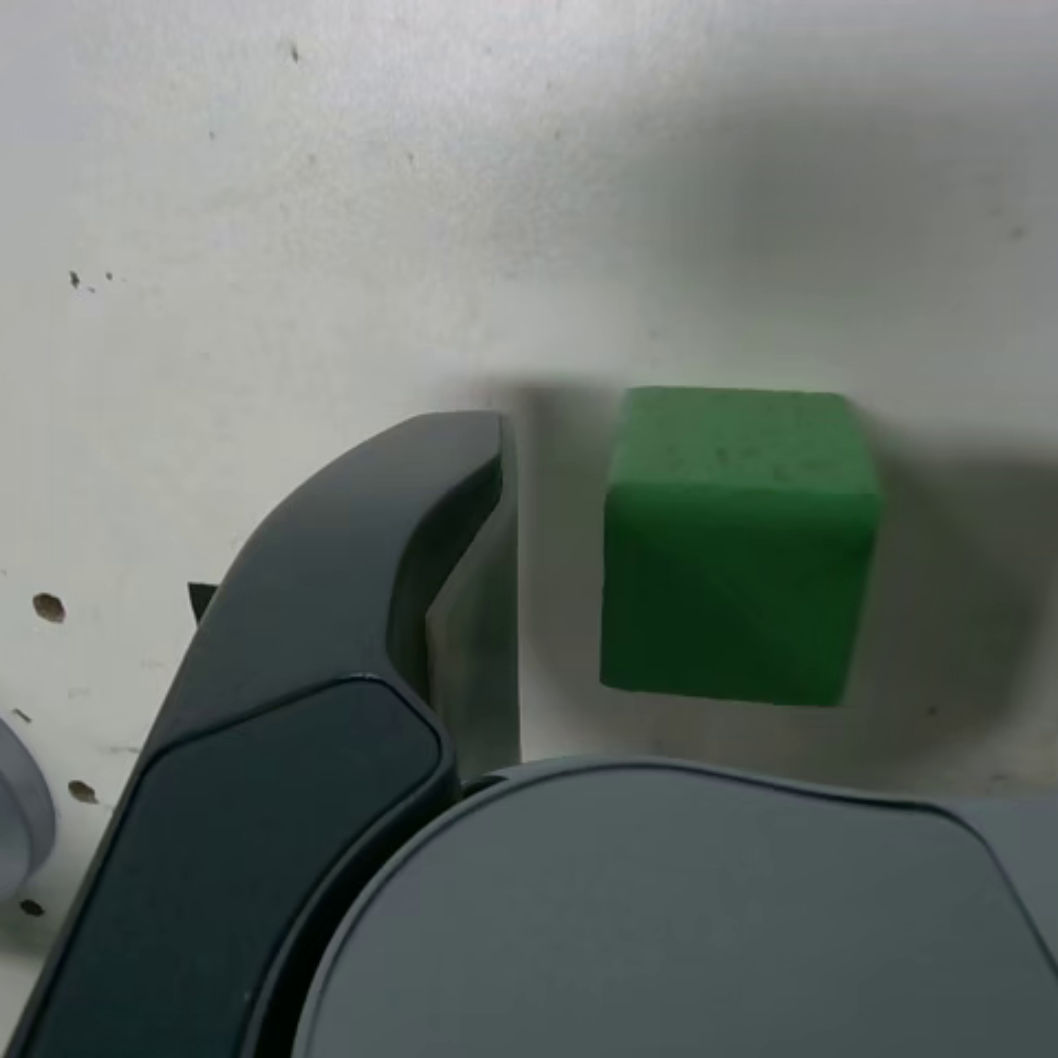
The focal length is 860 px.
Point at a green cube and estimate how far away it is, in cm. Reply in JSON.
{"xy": [739, 547], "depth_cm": 11.7}
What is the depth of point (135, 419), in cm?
17.8
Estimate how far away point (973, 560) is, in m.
0.157
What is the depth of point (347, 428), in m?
0.169
